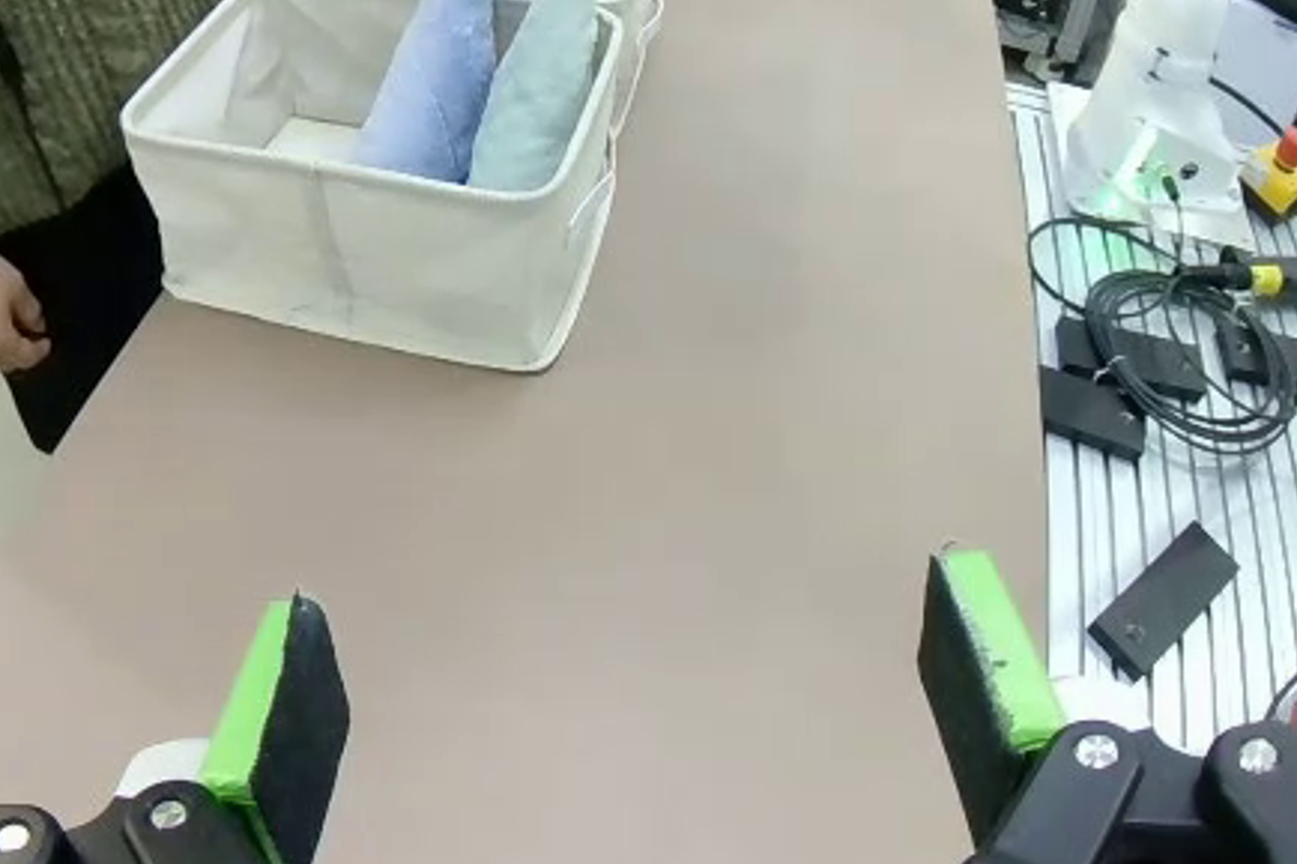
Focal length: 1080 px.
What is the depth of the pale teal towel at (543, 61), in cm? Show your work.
Physical size: about 5.8 cm
Endpoints: (508, 47), (594, 82)
Size in the image = sqrt((594 - 508)^2 + (82 - 47)^2) = 93 px
Depth = focal length * physical size / size in the image = 1080 * 5.8 / 93 = 67.4 cm
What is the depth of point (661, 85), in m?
0.90
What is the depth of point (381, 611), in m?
0.56
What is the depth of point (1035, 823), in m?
0.08
